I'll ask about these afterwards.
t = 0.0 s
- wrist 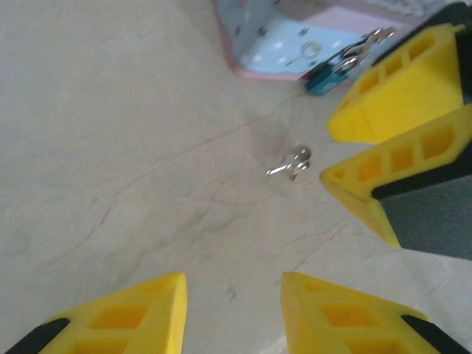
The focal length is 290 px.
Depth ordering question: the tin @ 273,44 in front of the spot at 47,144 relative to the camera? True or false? false
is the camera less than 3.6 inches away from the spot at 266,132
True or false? false
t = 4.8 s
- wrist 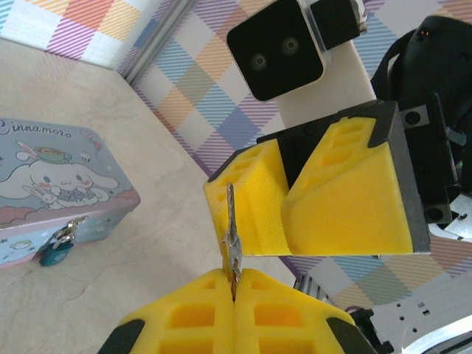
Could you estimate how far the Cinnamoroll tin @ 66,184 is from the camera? 11.3 inches
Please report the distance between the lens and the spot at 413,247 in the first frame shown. 4.3 inches
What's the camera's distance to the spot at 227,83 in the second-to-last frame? 8.1 inches
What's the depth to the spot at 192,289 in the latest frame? 3.0 inches
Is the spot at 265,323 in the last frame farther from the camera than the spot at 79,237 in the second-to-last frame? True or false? false
